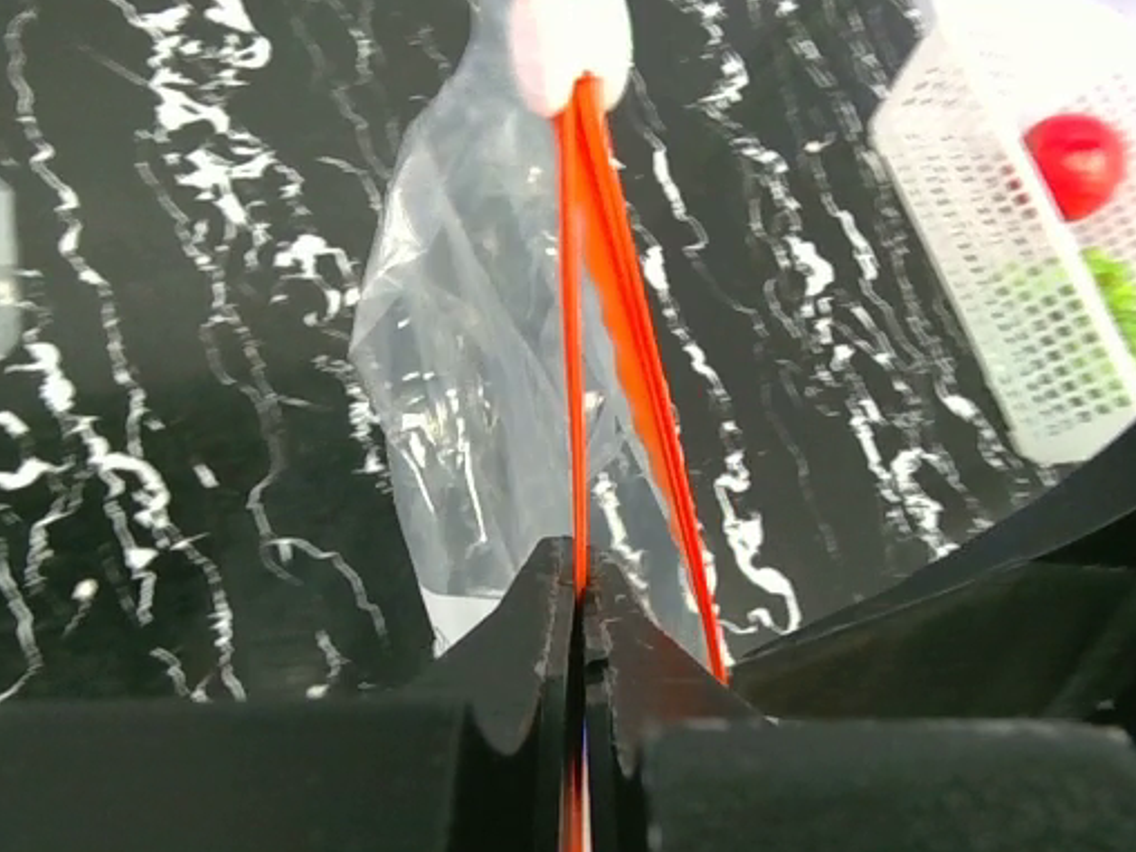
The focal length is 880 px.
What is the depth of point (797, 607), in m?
0.458
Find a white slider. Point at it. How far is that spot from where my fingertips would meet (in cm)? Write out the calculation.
Where the fingertips would meet: at (582, 573), depth ≈ 14.9 cm
White slider: at (564, 39), depth ≈ 10.2 cm
Forward = object depth - fingertip depth = 10.2 - 14.9 = -4.7 cm
Right of the fingertips ≈ -0.1 cm
Down from the fingertips ≈ -6.9 cm
Distance = √(forward² + right² + down²) = √((-4.7)² + (-0.1)² + (-6.9)²) = 8.3 cm
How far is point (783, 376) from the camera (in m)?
0.511
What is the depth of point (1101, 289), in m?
0.632
